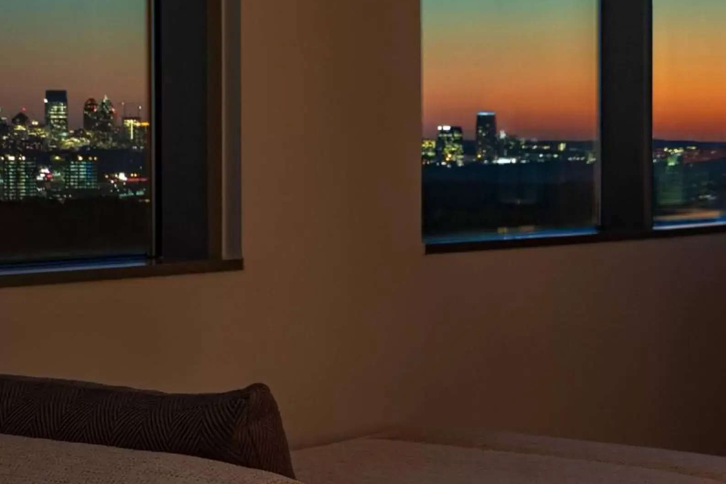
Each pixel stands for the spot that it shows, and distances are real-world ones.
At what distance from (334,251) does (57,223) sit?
2.44 ft

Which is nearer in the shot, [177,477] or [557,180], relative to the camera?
[177,477]

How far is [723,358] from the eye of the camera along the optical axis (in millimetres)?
5215

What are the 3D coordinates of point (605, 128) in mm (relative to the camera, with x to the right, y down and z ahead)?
(838, -394, 5094)

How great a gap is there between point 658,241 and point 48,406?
9.50 ft

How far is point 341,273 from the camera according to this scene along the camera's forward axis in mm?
3904

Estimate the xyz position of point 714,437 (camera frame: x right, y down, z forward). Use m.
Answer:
(1.25, 0.70, 5.22)

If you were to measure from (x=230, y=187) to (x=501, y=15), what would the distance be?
147 cm

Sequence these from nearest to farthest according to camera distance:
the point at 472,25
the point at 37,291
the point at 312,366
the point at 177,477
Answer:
the point at 177,477
the point at 37,291
the point at 312,366
the point at 472,25

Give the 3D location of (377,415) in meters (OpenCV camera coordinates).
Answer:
(0.04, 0.47, 4.03)

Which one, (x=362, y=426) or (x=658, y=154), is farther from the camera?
(x=658, y=154)

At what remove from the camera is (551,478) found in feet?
10.2

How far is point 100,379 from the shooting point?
3347 mm

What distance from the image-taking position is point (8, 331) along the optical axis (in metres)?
3.16

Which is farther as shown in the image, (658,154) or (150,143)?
(658,154)

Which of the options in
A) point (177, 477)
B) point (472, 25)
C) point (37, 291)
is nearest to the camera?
point (177, 477)

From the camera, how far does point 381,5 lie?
3957mm

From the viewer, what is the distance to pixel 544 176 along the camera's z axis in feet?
16.1

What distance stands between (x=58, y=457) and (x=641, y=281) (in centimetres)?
295

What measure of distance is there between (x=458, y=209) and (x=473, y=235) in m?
0.09

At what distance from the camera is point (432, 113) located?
4.60m

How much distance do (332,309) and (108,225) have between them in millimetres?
633

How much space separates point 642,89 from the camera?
5045mm
